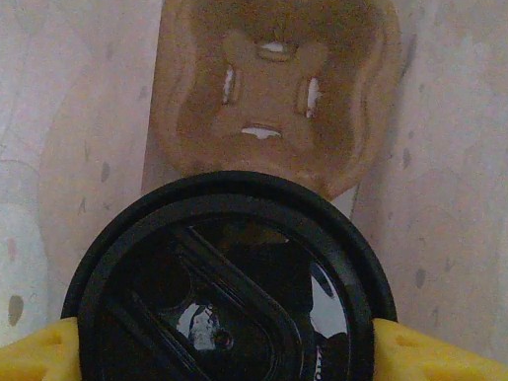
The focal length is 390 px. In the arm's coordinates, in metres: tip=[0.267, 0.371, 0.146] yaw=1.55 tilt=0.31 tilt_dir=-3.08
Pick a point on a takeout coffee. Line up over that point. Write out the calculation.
Takeout coffee: at (227, 333)
Where the gripper would land: (234, 344)
Gap right in the picture ~ -0.001 m
Gap up in the picture ~ 0.008 m
Picture right, in the arm's axes = (cos(yaw), sin(yaw)) = (cos(1.55), sin(1.55)) = (0.021, 1.000)
Picture up, in the arm's axes = (-sin(yaw), cos(yaw)) = (-1.000, 0.021)
Move = gap right * picture right + gap up * picture up = -0.001 * (0.021, 1.000) + 0.008 * (-1.000, 0.021) = (-0.008, -0.001) m
Goal = tip + move = (0.267, 0.371) + (-0.008, -0.001) = (0.259, 0.370) m
Distance to move = sqrt((-0.008)**2 + (-0.001)**2) = 0.008 m
Lined up before moving (within 0.02 m)? 0.008 < 0.02, so yes
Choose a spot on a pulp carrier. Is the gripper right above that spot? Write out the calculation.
Pulp carrier: at (273, 74)
Where the gripper would land: (234, 344)
Gap right in the picture ~ 0.018 m
Gap up in the picture ~ 0.083 m
Picture right, in the arm's axes = (cos(yaw), sin(yaw)) = (cos(1.55), sin(1.55)) = (0.021, 1.000)
Picture up, in the arm's axes = (-sin(yaw), cos(yaw)) = (-1.000, 0.021)
Move = gap right * picture right + gap up * picture up = 0.018 * (0.021, 1.000) + 0.083 * (-1.000, 0.021) = (-0.083, 0.020) m
Goal = tip + move = (0.267, 0.371) + (-0.083, 0.020) = (0.184, 0.391) m
Distance to move = sqrt((-0.083)**2 + 0.020**2) = 0.085 m
Lined up (within 0.02 m)? 0.085 >= 0.02, so no
